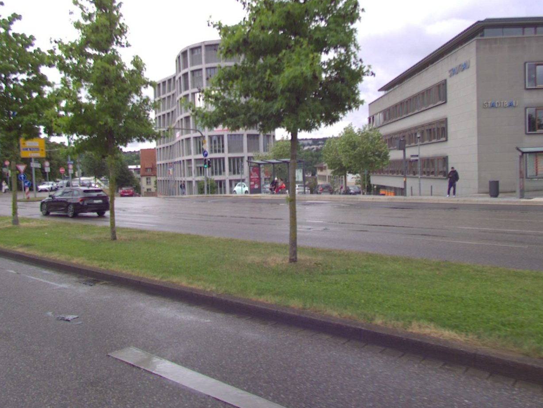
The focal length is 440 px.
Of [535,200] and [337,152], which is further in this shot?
[337,152]

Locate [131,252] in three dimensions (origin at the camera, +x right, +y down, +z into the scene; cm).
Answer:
(-296, 100, 922)

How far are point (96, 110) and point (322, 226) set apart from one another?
890 centimetres

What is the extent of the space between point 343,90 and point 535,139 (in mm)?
31610

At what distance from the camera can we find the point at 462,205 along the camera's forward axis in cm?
2455

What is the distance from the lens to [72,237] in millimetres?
12216

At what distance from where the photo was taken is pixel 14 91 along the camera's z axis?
47.7ft

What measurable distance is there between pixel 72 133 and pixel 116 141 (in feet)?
3.67

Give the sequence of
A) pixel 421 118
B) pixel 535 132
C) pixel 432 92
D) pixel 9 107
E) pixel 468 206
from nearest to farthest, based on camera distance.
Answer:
pixel 9 107 → pixel 468 206 → pixel 535 132 → pixel 432 92 → pixel 421 118

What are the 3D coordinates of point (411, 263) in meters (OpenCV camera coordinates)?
(2.53, 1.04, 8.18)

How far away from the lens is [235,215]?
71.9 feet

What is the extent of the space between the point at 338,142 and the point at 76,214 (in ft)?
72.5

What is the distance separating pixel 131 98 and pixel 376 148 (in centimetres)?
2807

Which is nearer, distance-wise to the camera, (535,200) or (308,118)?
(308,118)

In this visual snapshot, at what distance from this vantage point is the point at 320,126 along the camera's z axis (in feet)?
24.2

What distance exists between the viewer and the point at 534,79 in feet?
108

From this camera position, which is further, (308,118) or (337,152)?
(337,152)

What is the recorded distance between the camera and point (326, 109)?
765 cm

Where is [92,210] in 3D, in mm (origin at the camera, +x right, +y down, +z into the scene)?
(-8182, 277, 19781)

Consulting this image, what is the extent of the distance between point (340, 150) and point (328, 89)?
28757 mm

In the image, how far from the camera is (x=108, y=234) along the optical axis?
43.6ft

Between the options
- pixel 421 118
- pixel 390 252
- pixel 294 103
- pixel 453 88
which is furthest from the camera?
pixel 421 118

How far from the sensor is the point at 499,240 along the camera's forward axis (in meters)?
11.9
